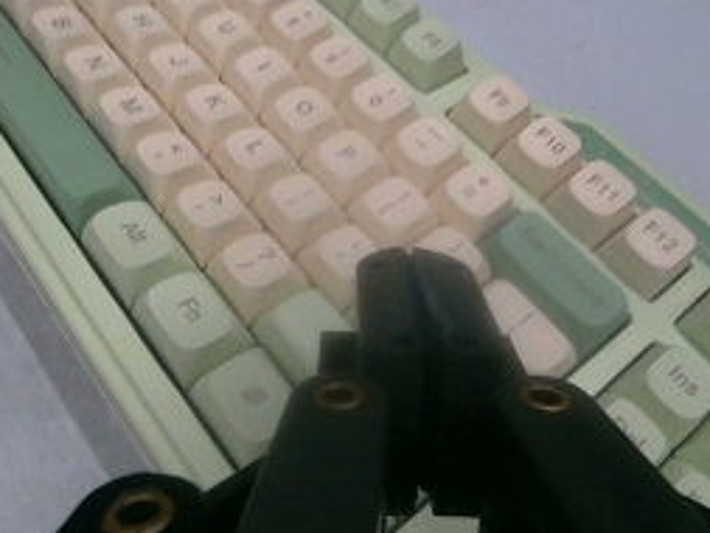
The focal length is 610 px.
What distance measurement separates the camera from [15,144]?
0.505 feet

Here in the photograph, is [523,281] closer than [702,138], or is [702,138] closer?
[523,281]

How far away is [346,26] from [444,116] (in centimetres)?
4.5

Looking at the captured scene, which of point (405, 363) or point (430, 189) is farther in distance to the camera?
point (430, 189)

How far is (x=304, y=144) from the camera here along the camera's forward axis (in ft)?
0.528

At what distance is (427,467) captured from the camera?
0.259 ft

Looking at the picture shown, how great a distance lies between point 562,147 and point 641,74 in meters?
0.127

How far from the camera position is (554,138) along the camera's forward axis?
0.537 ft

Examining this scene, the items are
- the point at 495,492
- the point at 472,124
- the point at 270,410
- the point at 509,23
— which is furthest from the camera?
the point at 509,23

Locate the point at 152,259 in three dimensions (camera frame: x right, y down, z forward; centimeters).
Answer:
(-4.4, -0.1, 13.3)

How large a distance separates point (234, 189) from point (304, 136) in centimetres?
2.3

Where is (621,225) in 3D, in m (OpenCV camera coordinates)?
(0.069, -0.010, 0.158)

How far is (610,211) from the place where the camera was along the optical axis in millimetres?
153

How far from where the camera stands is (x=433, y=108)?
0.581 feet

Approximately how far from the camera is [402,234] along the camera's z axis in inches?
5.83

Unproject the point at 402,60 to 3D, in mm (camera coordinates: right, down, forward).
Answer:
(14, -60, 180)

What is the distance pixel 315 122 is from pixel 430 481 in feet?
0.355

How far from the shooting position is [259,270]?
0.135m

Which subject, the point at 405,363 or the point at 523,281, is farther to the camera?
the point at 523,281

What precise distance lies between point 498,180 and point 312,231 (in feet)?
0.163

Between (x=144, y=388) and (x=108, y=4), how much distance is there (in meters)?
0.117

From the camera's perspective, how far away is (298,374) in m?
0.125

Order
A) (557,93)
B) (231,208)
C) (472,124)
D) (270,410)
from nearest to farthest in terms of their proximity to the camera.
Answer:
(270,410) < (231,208) < (472,124) < (557,93)
